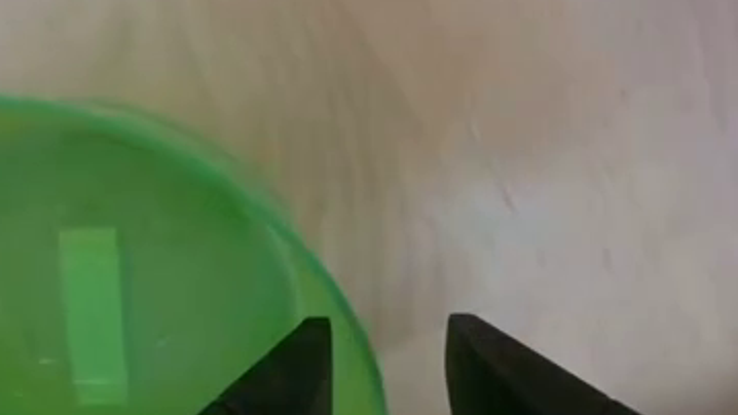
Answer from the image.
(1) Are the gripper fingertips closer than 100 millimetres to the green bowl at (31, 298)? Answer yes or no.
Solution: Yes.
